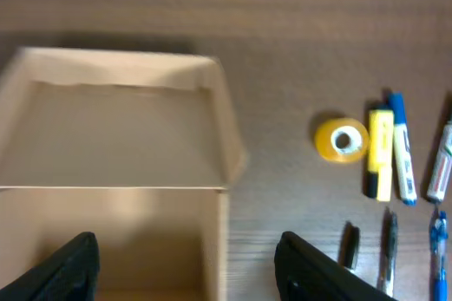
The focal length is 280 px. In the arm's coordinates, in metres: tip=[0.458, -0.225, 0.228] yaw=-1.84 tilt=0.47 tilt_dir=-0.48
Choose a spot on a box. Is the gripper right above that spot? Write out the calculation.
Box: at (100, 152)
Where the gripper would land: (174, 187)
Error right in the image ≈ -0.065 m
Error up in the image ≈ 0.029 m
Image right, in the arm's axes = (cos(yaw), sin(yaw)) = (cos(-1.84), sin(-1.84)) = (-0.266, -0.964)
Image up, in the arm's axes = (-sin(yaw), cos(yaw)) = (0.964, -0.266)
Move = error right * image right + error up * image up = -0.065 * (-0.266, -0.964) + 0.029 * (0.964, -0.266) = (0.045, 0.055) m
Goal = tip + move = (0.458, -0.225) + (0.045, 0.055) = (0.503, -0.170) m
Length of the move = sqrt(0.045^2 + 0.055^2) = 0.071 m
Lined up (within 0.02 m)? 0.071 >= 0.02, so no
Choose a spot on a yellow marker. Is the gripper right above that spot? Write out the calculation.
Yellow marker: at (381, 114)
Where the gripper would land: (174, 187)
Error right in the image ≈ 0.256 m
Error up in the image ≈ 0.075 m
Image right, in the arm's axes = (cos(yaw), sin(yaw)) = (cos(-1.84), sin(-1.84)) = (-0.266, -0.964)
Image up, in the arm's axes = (-sin(yaw), cos(yaw)) = (0.964, -0.266)
Move = error right * image right + error up * image up = 0.256 * (-0.266, -0.964) + 0.075 * (0.964, -0.266) = (0.004, -0.267) m
Goal = tip + move = (0.458, -0.225) + (0.004, -0.267) = (0.462, -0.492) m
Length of the move = sqrt(0.004^2 + (-0.267)^2) = 0.267 m
Lined up (within 0.02 m)? 0.267 >= 0.02, so no
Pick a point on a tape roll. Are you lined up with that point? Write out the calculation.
Tape roll: at (341, 134)
Where the gripper would land: (174, 187)
Error right in the image ≈ 0.210 m
Error up in the image ≈ 0.051 m
Image right, in the arm's axes = (cos(yaw), sin(yaw)) = (cos(-1.84), sin(-1.84)) = (-0.266, -0.964)
Image up, in the arm's axes = (-sin(yaw), cos(yaw)) = (0.964, -0.266)
Move = error right * image right + error up * image up = 0.210 * (-0.266, -0.964) + 0.051 * (0.964, -0.266) = (-0.007, -0.216) m
Goal = tip + move = (0.458, -0.225) + (-0.007, -0.216) = (0.451, -0.441) m
Length of the move = sqrt((-0.007)^2 + (-0.216)^2) = 0.216 m
Lined up (within 0.02 m)? 0.216 >= 0.02, so no
